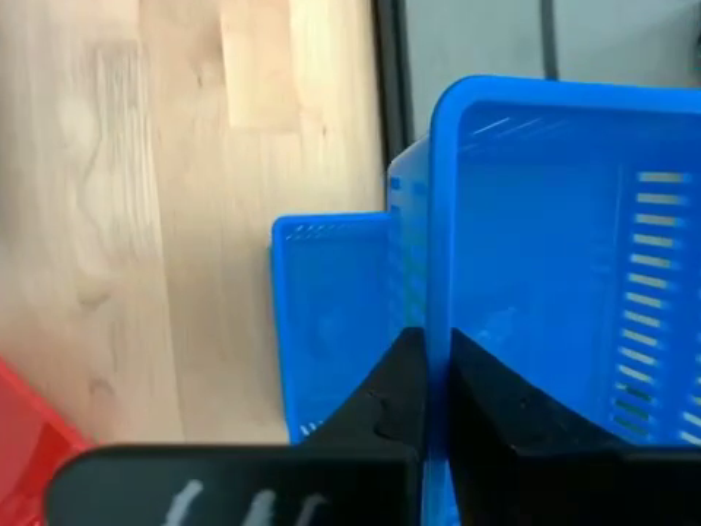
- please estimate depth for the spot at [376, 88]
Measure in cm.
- Around 35.2 cm.
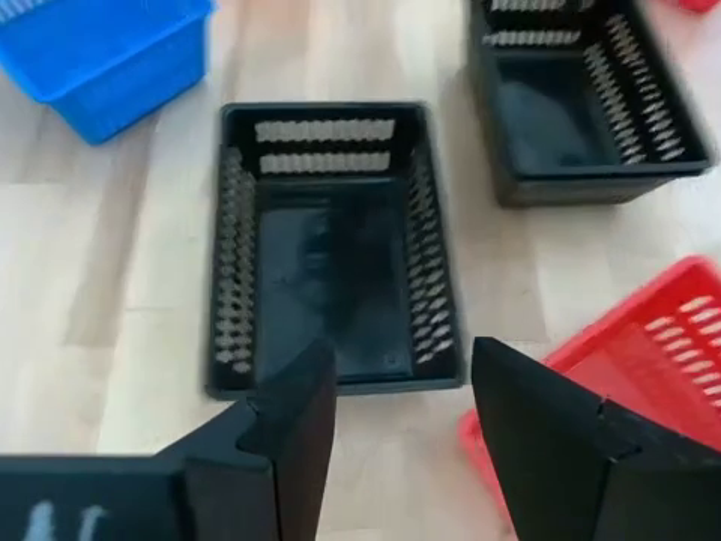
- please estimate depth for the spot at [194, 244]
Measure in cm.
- Around 27.7 cm.
